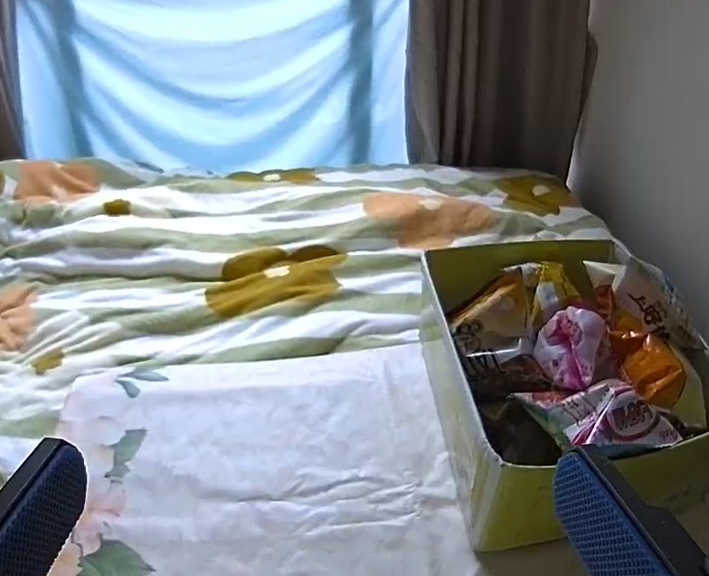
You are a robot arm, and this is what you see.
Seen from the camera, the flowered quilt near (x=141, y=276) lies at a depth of 1.106 m.
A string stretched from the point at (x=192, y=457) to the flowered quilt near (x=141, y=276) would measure 0.683 m.
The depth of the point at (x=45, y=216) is 1.202 m.
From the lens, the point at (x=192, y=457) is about 0.516 m away.
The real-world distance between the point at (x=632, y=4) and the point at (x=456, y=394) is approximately 1.230 m.
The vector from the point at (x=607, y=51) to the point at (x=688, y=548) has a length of 1.574 m.
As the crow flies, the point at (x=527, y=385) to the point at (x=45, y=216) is 1.195 m.
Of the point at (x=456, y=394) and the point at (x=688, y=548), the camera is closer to the point at (x=688, y=548).
